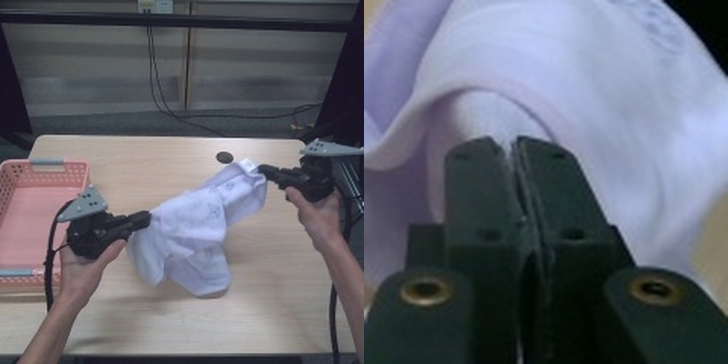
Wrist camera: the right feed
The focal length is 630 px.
Can you tell how far the surface at 466,250 is from the camera?
A. 4.5 cm B. 7.7 cm
-> B
What distance is the surface at 631,296 from the camera at?
A. 11.3 cm B. 7.1 cm
-> B
Measure the surface at 553,298 to the surface at 680,310, straight line. (in centimeters)
-> 1.6 cm
